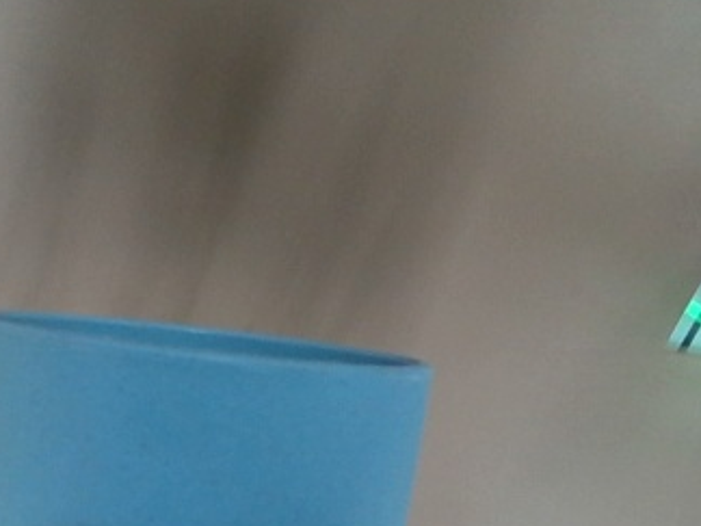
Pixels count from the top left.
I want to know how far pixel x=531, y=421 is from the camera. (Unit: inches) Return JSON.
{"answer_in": 25}

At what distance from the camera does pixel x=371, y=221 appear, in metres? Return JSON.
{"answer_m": 0.50}

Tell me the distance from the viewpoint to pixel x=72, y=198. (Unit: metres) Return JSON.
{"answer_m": 0.43}

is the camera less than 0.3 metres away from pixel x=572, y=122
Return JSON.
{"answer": false}

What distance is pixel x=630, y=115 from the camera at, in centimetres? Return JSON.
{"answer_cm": 54}

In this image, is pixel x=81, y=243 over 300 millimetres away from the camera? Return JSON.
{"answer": true}

